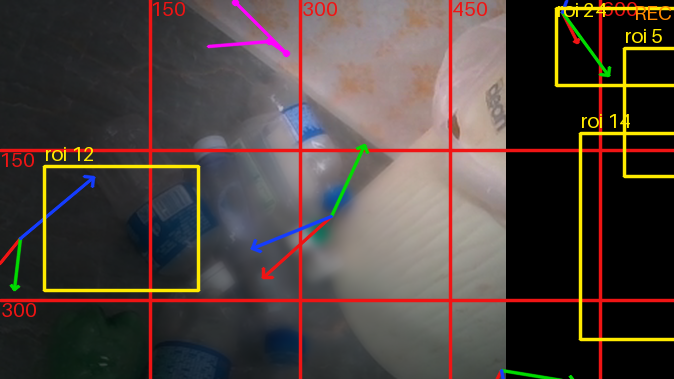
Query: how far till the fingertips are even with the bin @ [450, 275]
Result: Moving straight along its axis, the tool tip reaches the level of the bin @ [450, 275] after 0.258m.
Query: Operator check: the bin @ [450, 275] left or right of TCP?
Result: For alignment with the bin @ [450, 275], the direction of travel is right.
